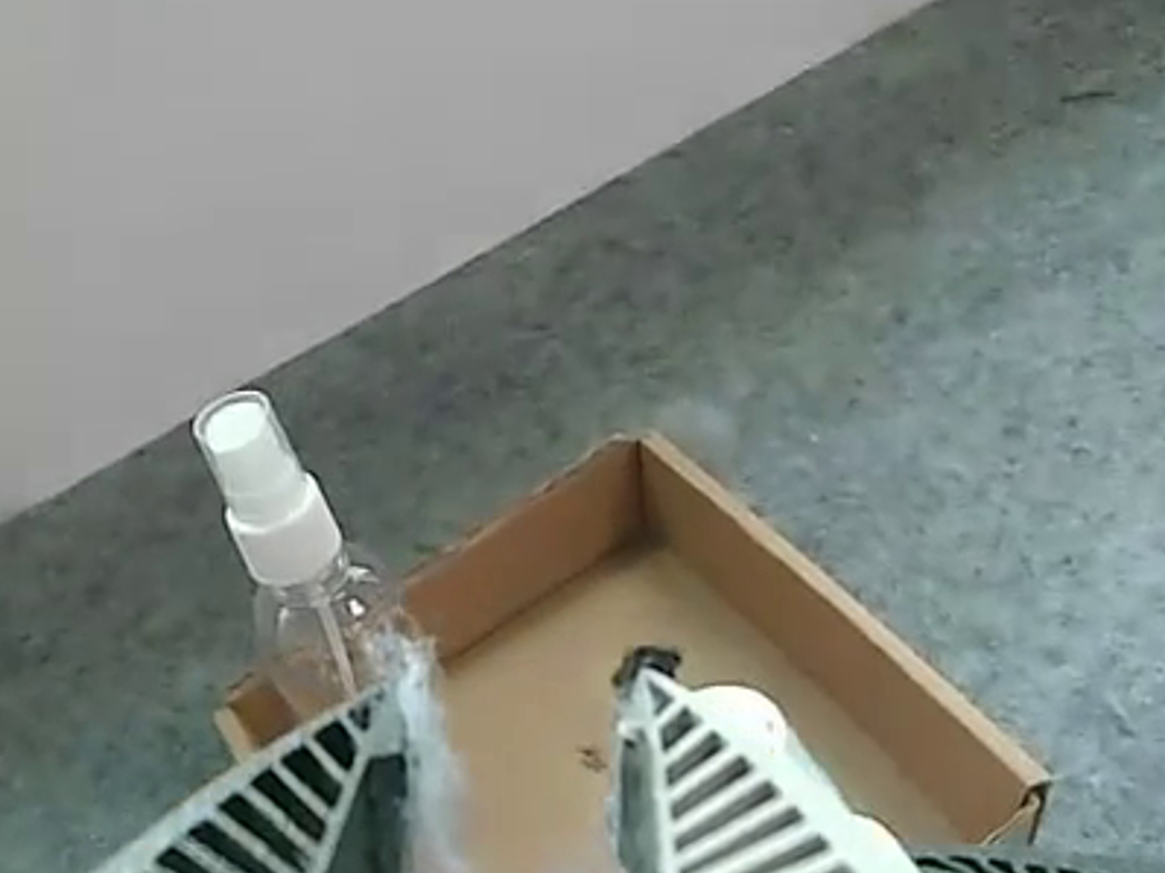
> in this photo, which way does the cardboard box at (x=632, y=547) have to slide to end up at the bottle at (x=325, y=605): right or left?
Left.
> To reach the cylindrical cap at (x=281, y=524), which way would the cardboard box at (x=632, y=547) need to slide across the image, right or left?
Left.
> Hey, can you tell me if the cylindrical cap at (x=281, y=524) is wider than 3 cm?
No.
